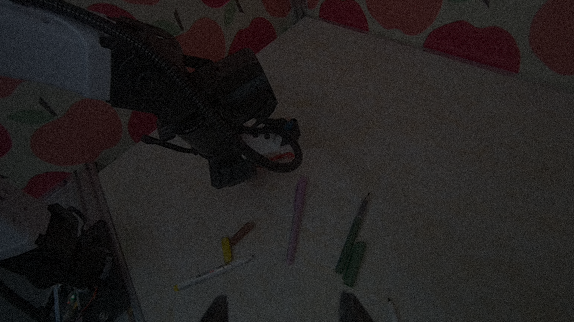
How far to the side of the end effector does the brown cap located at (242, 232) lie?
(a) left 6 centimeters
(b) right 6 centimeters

a

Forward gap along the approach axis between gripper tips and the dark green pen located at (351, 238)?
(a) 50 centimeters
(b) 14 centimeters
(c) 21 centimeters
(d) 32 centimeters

c

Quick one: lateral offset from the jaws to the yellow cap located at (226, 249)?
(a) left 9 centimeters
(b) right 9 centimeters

a

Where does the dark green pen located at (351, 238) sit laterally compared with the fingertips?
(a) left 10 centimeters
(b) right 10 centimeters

b

